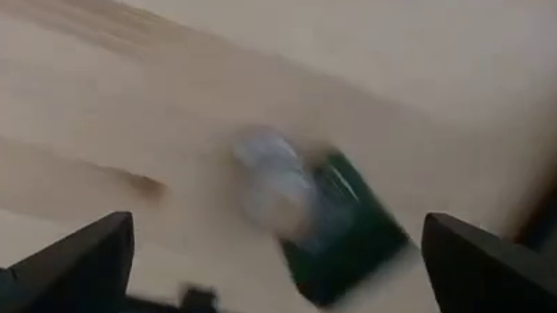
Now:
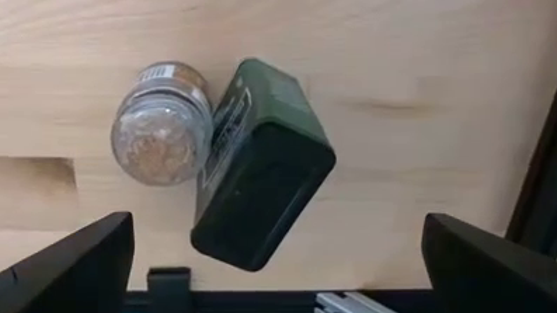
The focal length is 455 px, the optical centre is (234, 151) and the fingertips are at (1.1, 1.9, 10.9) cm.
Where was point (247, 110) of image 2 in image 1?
[354, 202]
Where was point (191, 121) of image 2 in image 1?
[309, 195]
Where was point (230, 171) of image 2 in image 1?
[343, 240]
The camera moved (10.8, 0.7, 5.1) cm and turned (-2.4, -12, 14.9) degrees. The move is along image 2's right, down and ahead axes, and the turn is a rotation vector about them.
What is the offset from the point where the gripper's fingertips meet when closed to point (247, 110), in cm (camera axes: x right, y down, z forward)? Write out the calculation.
In image 1: (354, 202)
Lens distortion: small
Without the rotation = (354, 202) rotated by (2.4, 12, -14.9) degrees = (470, 138)
Shift in x = 470 - 247 = 223 px
Pixels from centre = 470 - 234 = 236 px
Depth = (focal length · move right - pixels from centre · move ahead) / shift = (455 · 10.8 - 236 · 5.1) / 223 = (4914 - 1203.6) / 223 = 3710.4 / 223 = 16.6 cm
Right of the camera = (x - centre x) · depth / focal length = (247 - 234) · 16.6 / 455 = 0.5 cm
Down from the camera = (y - centre y) · depth / focal length = (110 - 151) · 16.6 / 455 = -1.5 cm
From the fingertips = (right, down, depth) - fingertips = (0.5, -1.5, 16.6) - (1.1, 1.9, 10.9) = (-0.6, -3.4, 5.7) cm
If I closed now, would that point be between the fingertips? no
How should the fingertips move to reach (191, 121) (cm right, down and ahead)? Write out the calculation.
In image 1: (309, 195)
Lens distortion: small
Without the rotation = (309, 195) rotated by (2.4, 12, -14.9) degrees = (418, 143)
Shift in x = 418 - 191 = 227 px
Pixels from centre = 418 - 234 = 184 px
Depth = (focal length · move right - pixels from centre · move ahead) / shift = (455 · 10.8 - 184 · 5.1) / 227 = (4914 - 938.4) / 227 = 3975.6 / 227 = 17.5 cm
Right of the camera = (x - centre x) · depth / focal length = (191 - 234) · 17.5 / 455 = -1.7 cm
Down from the camera = (y - centre y) · depth / focal length = (121 - 151) · 17.5 / 455 = -1.2 cm
From the fingertips = (right, down, depth) - fingertips = (-1.7, -1.2, 17.5) - (1.1, 1.9, 10.9) = (-2.8, -3.1, 6.6) cm
If I closed now, would that point be between the fingertips? no
